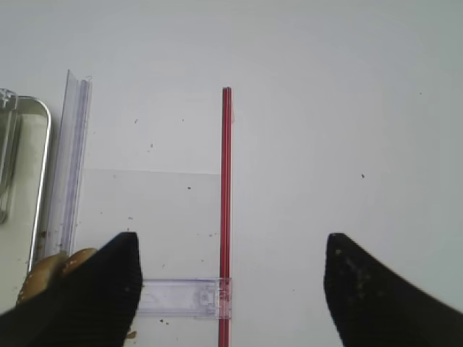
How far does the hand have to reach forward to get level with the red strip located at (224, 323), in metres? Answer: 0.170 m
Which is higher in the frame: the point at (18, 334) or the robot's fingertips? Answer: the robot's fingertips
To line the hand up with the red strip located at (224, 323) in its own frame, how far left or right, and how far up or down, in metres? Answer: left 0.008 m and down 0.204 m
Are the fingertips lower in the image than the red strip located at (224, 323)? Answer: no
